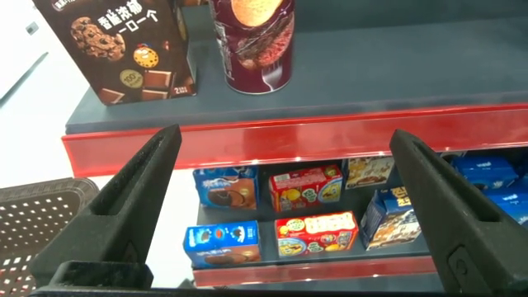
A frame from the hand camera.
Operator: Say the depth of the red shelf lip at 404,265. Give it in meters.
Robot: ~0.557 meters
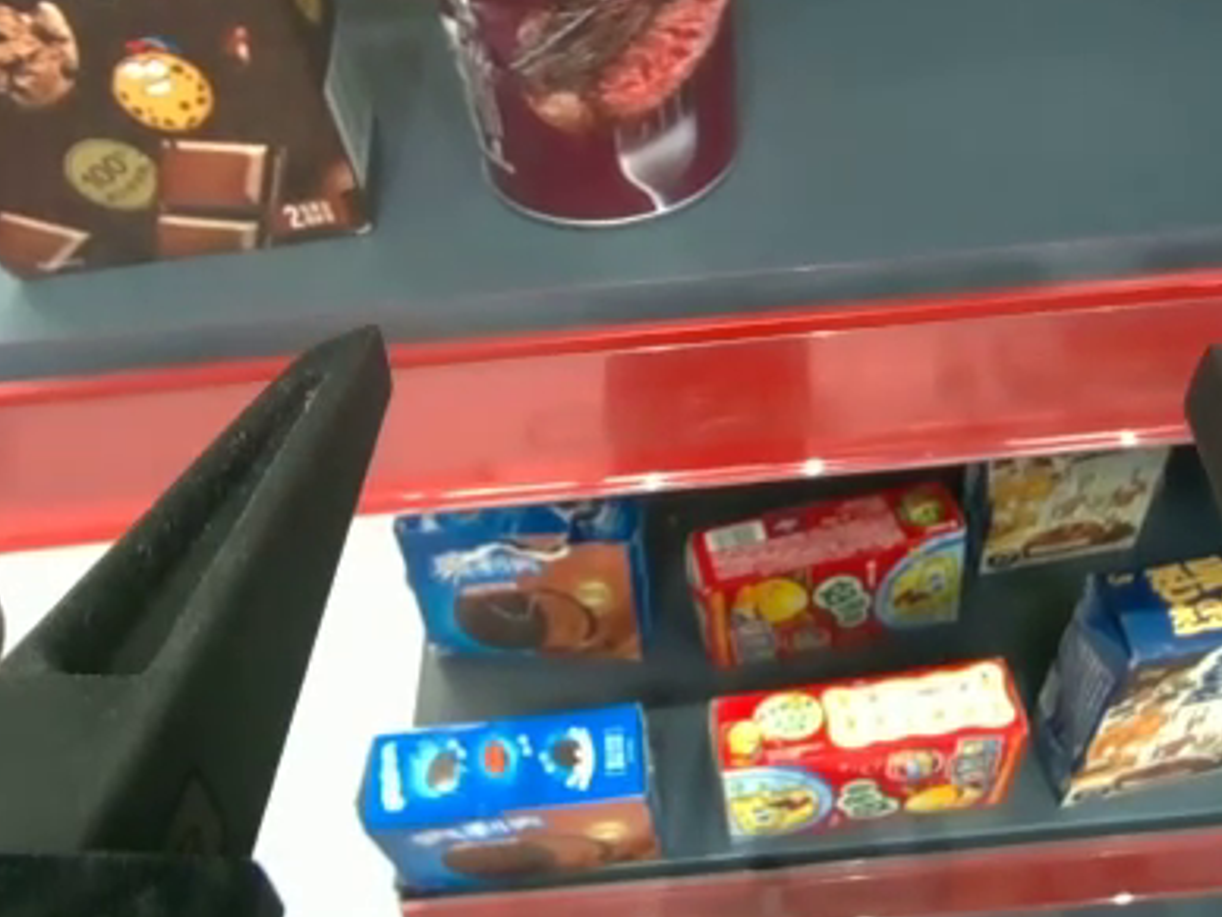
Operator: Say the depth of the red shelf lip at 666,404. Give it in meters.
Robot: ~0.238 meters
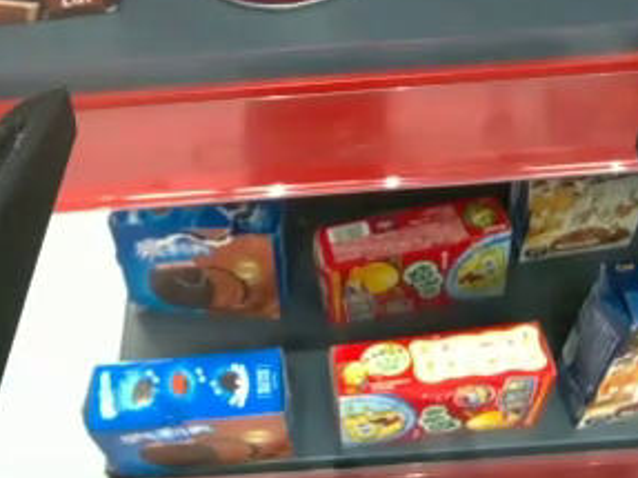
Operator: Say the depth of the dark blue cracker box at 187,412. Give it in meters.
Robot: ~0.493 meters
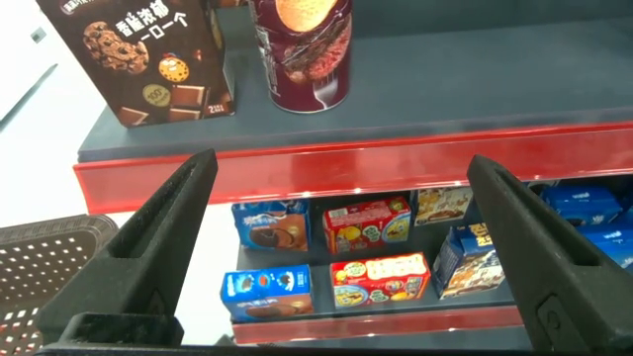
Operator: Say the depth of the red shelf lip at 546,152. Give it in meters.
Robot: ~0.237 meters
